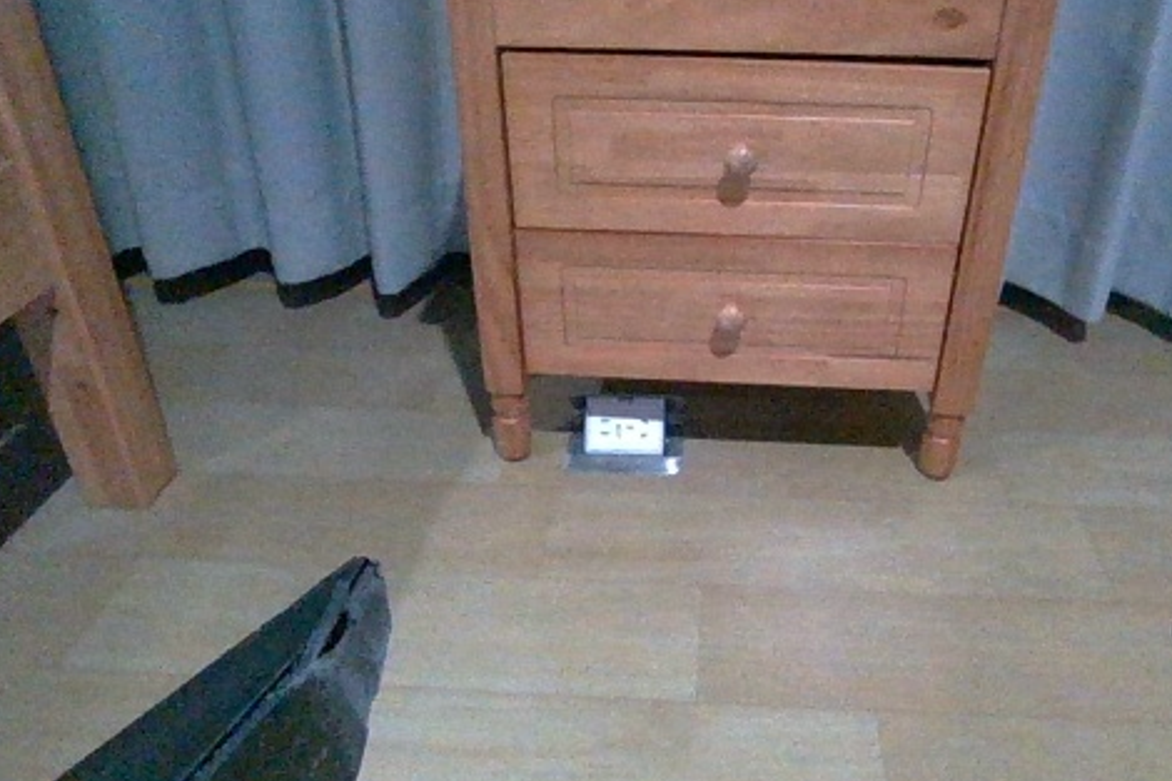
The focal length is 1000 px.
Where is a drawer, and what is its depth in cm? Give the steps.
Position in the image: (654, 143)
Edges: (509, 137), (973, 155)
Apparent size = sqrt((973 - 509)^2 + (155 - 137)^2) = 464 px
Real size: about 37.2 cm
Depth = focal length * real size / apparent size = 1000 * 37.2 / 464 = 80.2 cm
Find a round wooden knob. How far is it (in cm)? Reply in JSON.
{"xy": [726, 328], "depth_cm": 85.4}
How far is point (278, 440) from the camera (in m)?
1.033
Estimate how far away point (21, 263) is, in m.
0.746
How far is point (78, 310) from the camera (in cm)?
79.1
